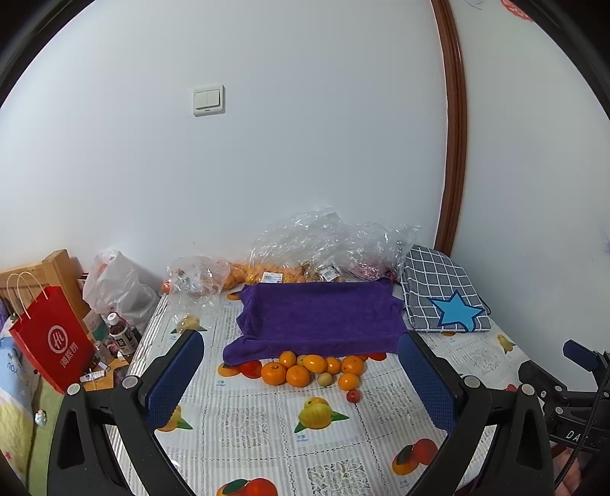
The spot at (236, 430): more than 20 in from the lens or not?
no

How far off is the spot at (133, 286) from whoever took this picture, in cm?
~55.8 cm

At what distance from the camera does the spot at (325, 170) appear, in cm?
~64.8 cm

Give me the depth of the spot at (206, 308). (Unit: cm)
~54.9 cm

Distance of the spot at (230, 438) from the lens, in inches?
~10.5 in

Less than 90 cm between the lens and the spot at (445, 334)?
yes

